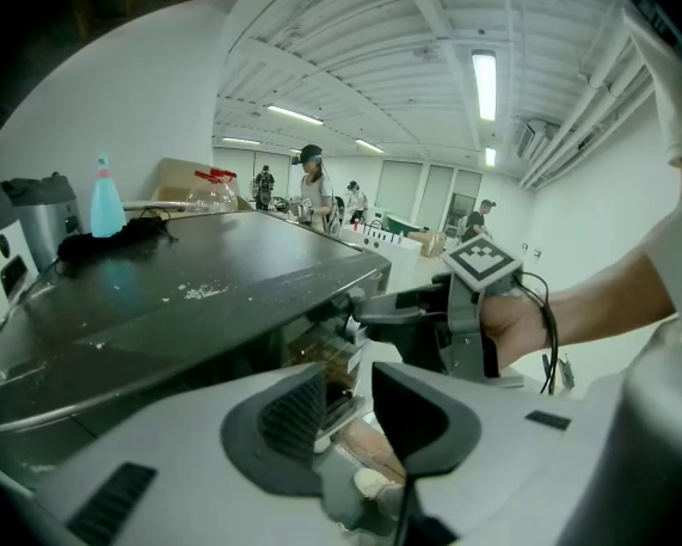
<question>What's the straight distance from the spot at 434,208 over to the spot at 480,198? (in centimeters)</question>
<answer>Roughly 137.2 centimeters in a straight line.</answer>
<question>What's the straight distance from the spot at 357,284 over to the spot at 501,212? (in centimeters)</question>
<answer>Roughly 577.6 centimeters in a straight line.</answer>
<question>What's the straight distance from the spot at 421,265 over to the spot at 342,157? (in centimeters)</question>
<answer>Roughly 472.2 centimeters in a straight line.</answer>
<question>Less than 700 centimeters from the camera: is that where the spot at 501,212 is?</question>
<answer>yes</answer>
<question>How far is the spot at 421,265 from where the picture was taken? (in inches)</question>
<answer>Roughly 159.9 inches from the viewpoint.</answer>
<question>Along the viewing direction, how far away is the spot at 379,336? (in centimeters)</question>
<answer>Roughly 24.8 centimeters from the viewpoint.</answer>
